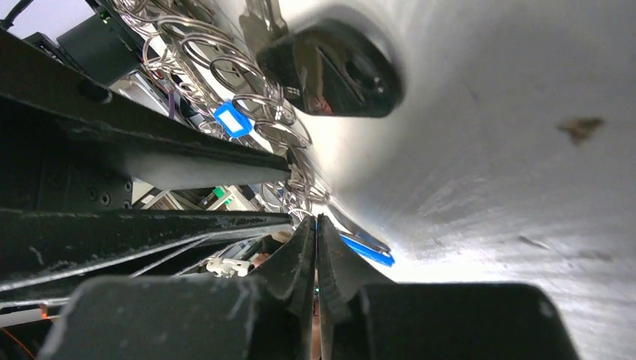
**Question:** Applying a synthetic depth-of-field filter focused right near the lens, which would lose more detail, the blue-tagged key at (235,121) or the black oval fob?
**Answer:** The blue-tagged key

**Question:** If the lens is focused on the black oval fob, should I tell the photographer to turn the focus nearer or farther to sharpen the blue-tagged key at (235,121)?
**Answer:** Farther

